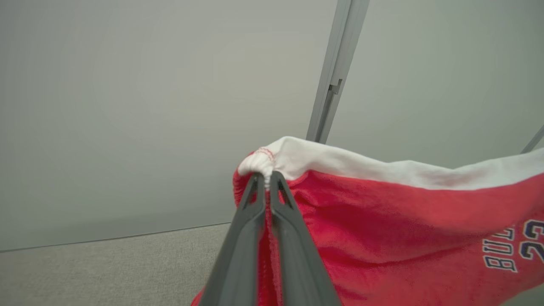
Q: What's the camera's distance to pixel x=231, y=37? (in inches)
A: 14.3
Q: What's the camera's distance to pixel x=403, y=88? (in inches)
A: 21.4
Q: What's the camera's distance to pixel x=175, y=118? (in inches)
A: 16.2
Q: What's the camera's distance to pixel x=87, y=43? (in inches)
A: 12.1
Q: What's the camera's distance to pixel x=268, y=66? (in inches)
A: 16.2
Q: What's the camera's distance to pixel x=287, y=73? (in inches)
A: 17.0
